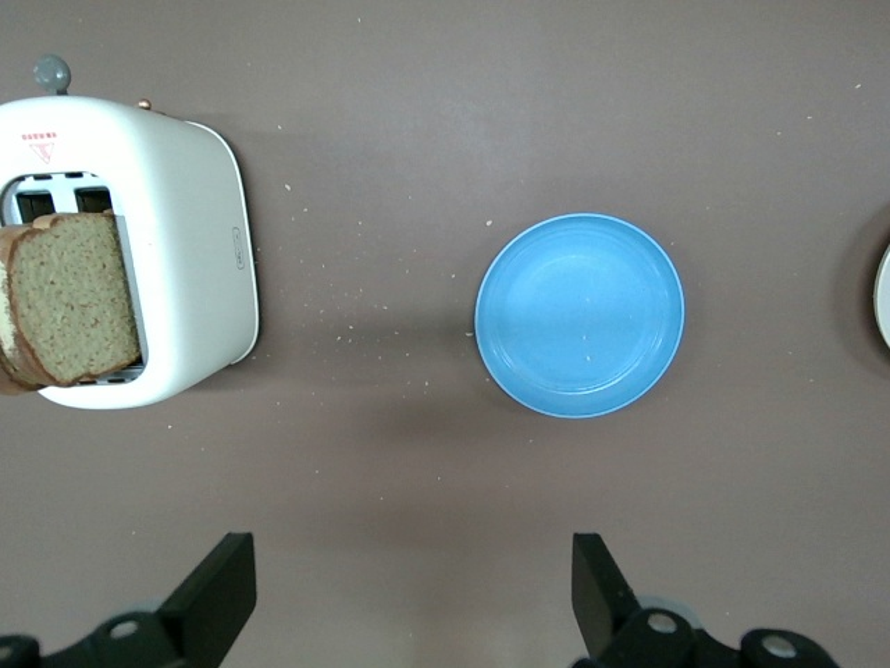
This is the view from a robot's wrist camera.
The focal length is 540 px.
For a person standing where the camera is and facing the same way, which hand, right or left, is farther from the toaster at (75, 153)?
right
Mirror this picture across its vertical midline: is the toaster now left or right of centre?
right
